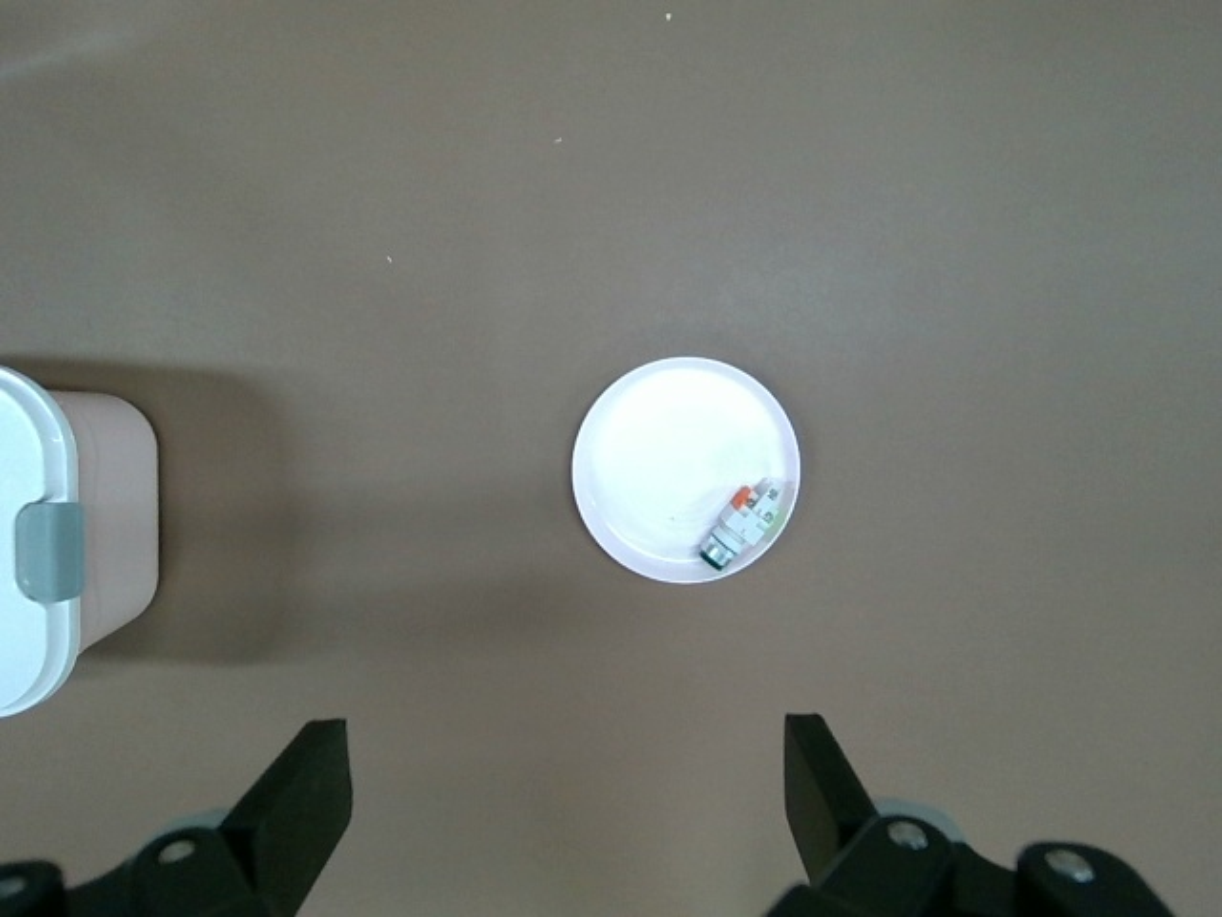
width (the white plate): 0.18 meters
